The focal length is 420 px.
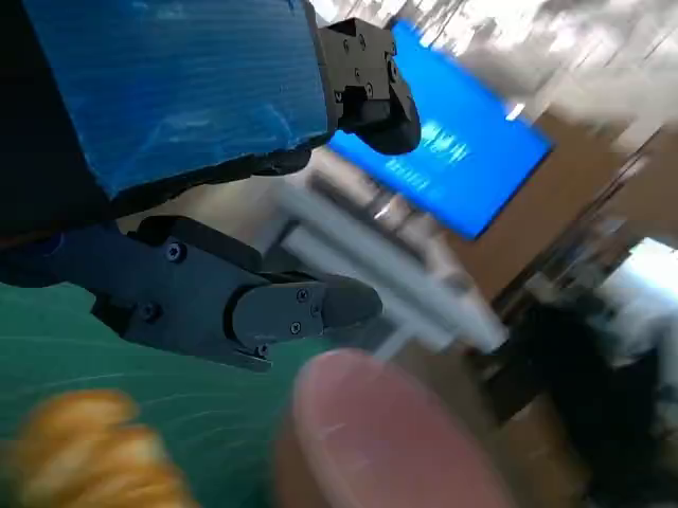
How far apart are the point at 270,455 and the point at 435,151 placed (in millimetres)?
856

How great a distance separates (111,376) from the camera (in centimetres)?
30.0

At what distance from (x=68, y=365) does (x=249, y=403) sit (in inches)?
5.96

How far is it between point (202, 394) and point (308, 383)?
0.122 m

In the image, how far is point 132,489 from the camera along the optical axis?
0.205m

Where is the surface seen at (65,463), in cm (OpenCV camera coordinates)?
(-13.6, 10.3, 20.5)

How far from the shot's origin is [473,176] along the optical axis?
105.5 cm

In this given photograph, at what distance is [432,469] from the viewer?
351mm

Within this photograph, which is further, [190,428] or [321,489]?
[190,428]

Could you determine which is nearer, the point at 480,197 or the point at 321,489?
the point at 321,489

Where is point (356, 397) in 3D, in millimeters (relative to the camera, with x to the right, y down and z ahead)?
(16, 120, 353)

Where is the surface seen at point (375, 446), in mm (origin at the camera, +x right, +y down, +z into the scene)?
(33, 164, 358)

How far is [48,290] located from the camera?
32.5cm

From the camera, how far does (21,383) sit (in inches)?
9.95

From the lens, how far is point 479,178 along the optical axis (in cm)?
105.8

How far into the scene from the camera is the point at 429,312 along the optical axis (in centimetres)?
98.0

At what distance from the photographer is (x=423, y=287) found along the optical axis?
92.1 centimetres

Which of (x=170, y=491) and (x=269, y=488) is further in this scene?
(x=269, y=488)

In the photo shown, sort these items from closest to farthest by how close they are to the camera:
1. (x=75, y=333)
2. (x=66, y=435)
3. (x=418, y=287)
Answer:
(x=66, y=435)
(x=75, y=333)
(x=418, y=287)

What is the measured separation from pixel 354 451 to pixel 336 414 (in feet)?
0.127

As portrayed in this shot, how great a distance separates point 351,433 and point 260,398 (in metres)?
0.094

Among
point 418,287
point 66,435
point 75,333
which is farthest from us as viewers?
point 418,287

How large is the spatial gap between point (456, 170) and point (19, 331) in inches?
37.86
